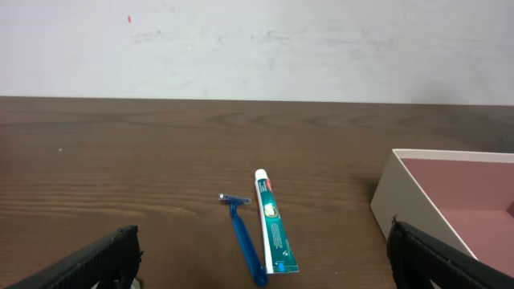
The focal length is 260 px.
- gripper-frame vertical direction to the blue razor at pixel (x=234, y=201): Down.
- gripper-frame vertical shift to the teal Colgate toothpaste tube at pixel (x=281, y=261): 14.7 centimetres down.
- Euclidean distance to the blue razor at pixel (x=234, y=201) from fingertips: 24.4 centimetres.
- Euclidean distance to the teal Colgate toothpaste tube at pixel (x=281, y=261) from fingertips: 18.6 centimetres.
